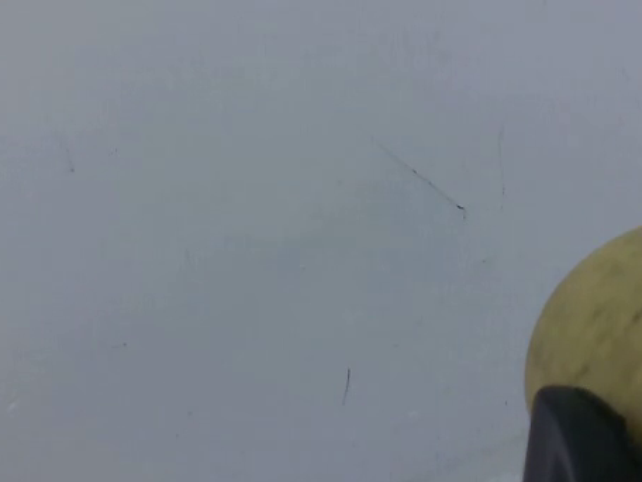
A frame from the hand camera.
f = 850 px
Report the depth value at the spot at <604, 182>.
[1] 18.2 in
[2] 62.6 in
[3] 9.8 in
[4] 33.7 in
1

Report the depth value at the spot at <82, 175>.
[1] 16.5 in
[2] 35.9 in
[3] 3.5 in
[4] 7.6 in
1

Report the depth value at the spot at <507, 72>.
[1] 12.4 in
[2] 17.8 in
[3] 8.7 in
[4] 25.6 in
2

Report the depth value at the spot at <551, 426>.
[1] 3.0 in
[2] 4.3 in
2

Report the depth value at the spot at <614, 79>.
[1] 18.2 in
[2] 11.6 in
[3] 28.4 in
1

Report the depth value at the spot at <537, 21>.
[1] 17.9 in
[2] 3.8 in
[3] 8.3 in
[4] 1.8 in
1

Report the depth value at the spot at <20, 11>.
[1] 116.7 in
[2] 60.6 in
[3] 31.5 in
[4] 16.3 in
4

